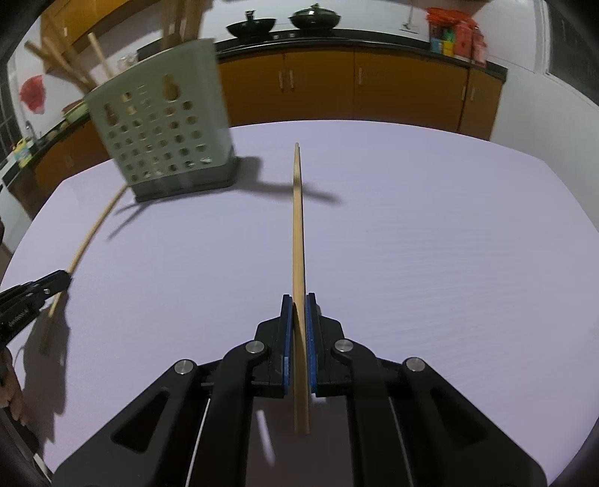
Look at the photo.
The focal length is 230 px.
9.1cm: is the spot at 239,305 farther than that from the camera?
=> Yes.
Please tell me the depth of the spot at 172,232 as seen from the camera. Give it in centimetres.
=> Roughly 18.2cm.
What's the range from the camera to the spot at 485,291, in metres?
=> Roughly 0.125m.
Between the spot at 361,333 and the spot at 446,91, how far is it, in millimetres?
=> Roughly 1640mm.
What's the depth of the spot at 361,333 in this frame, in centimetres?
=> Roughly 11.9cm.
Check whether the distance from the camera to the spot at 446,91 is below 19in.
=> No.
